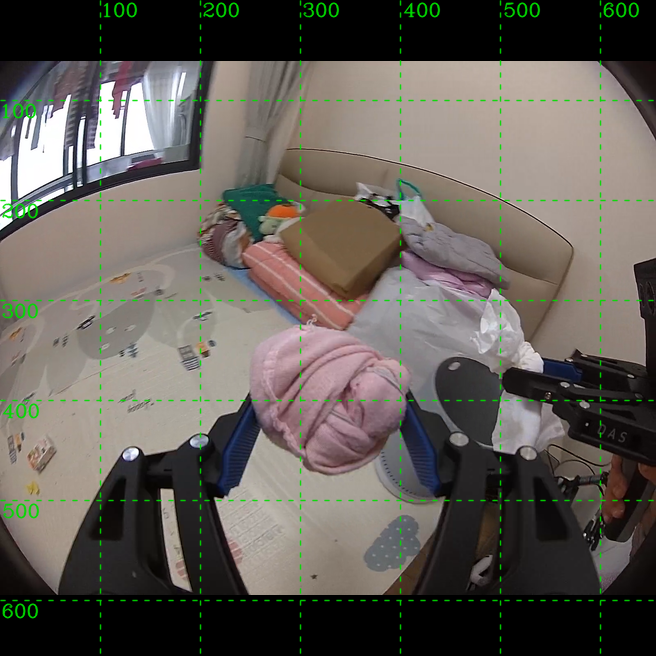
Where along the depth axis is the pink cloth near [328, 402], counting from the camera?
8.9 centimetres
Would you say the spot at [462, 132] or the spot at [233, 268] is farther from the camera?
the spot at [233, 268]
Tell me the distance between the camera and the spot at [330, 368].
9.4 centimetres
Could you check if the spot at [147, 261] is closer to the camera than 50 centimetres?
no
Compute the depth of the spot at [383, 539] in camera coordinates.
39.3 centimetres
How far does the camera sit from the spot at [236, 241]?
109.5 centimetres
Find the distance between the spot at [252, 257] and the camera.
99.6 centimetres
